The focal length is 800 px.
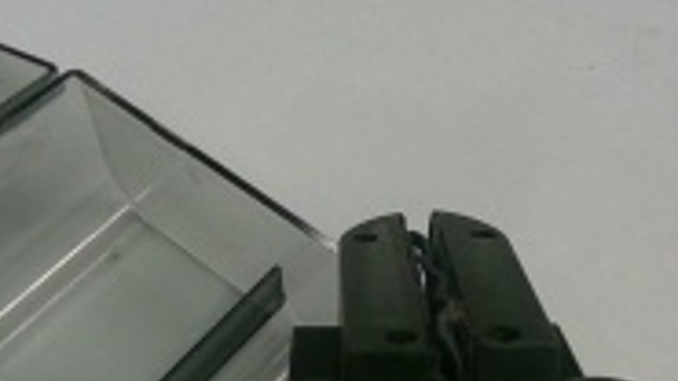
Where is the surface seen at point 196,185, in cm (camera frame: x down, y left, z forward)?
(-0.1, 3.1, 17.4)

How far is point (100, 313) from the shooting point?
0.626ft

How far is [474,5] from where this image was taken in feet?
0.878

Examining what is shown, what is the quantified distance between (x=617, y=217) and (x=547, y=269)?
0.028m

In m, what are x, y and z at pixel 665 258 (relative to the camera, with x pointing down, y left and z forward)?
(0.018, -0.087, 0.210)

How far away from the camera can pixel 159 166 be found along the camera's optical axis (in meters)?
0.180

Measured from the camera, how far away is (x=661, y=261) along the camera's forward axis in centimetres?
20.9

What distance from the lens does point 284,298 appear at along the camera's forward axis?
0.595 feet

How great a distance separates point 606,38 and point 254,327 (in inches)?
6.07

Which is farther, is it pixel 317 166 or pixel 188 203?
pixel 317 166

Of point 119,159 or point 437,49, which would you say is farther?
point 437,49

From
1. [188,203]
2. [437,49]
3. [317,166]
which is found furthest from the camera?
[437,49]

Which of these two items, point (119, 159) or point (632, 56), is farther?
point (632, 56)

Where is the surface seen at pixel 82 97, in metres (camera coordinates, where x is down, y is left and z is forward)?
(-0.021, 0.059, 0.184)

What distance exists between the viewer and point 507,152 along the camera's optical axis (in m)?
0.230

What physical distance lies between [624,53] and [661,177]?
5.0 cm

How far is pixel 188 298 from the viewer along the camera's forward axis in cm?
19.4

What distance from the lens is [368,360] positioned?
0.258ft

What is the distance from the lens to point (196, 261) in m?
0.200

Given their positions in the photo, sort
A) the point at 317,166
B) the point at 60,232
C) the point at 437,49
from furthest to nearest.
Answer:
the point at 437,49, the point at 317,166, the point at 60,232

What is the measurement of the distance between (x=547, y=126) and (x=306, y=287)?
10.3 centimetres

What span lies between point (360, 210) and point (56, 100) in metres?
0.082

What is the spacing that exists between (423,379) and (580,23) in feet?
0.692
